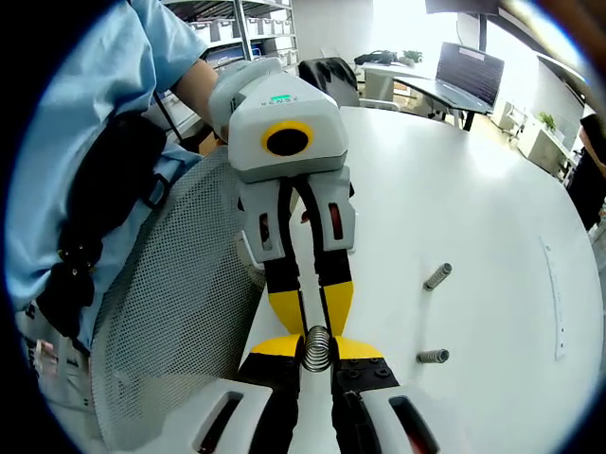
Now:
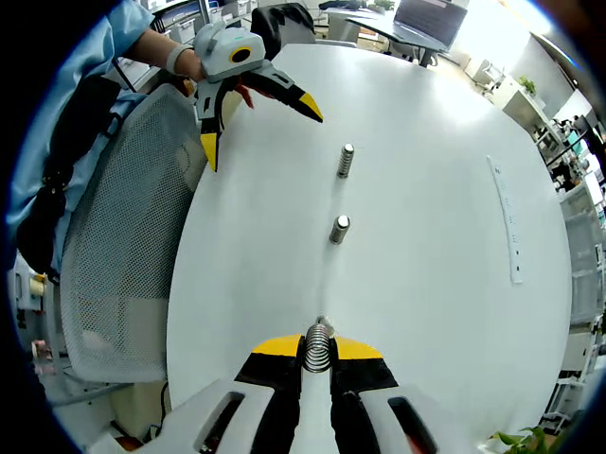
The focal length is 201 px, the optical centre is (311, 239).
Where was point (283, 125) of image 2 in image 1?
[363, 219]
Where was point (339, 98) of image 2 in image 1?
[413, 185]
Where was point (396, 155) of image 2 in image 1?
[472, 256]
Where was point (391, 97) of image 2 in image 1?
[458, 181]
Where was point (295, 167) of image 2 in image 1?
[383, 277]
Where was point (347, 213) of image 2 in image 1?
[434, 329]
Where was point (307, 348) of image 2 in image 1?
on the gripper
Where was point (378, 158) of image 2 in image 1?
[458, 262]
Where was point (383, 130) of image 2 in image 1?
[458, 225]
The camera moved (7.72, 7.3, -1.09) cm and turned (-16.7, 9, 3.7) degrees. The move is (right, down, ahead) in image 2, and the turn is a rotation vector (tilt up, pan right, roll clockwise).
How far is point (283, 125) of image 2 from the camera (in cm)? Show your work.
Match in image 1: (363, 219)
Lens distortion: too large to triangulate
Depth ~ 30.4 cm
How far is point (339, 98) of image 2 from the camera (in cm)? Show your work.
Match in image 1: (413, 185)
Lens distortion: too large to triangulate
Depth ~ 33.3 cm
